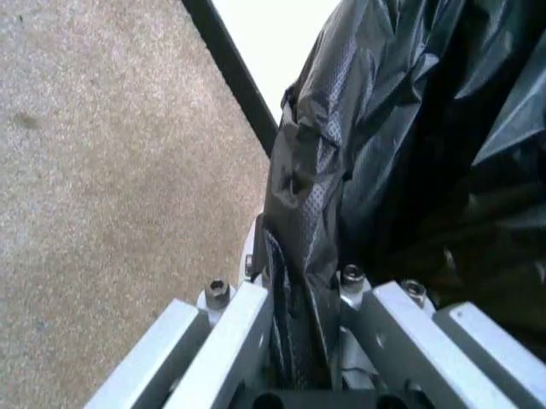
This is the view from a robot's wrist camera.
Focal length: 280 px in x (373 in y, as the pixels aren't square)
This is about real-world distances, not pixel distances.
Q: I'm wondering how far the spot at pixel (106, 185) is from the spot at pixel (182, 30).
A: It comes to 26.1cm.
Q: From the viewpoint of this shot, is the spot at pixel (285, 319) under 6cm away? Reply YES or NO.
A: NO
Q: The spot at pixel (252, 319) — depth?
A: It's roughly 7.5cm from the lens.
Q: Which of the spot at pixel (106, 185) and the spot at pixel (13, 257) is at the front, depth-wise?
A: The spot at pixel (13, 257) is closest.
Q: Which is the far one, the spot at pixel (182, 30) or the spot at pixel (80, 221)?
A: My answer is the spot at pixel (182, 30).
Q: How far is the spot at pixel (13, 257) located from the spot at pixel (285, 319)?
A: 30.9cm or so.
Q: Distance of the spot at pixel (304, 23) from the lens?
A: 45.4cm from the camera.
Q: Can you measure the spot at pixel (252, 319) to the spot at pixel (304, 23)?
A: It comes to 45.7cm.
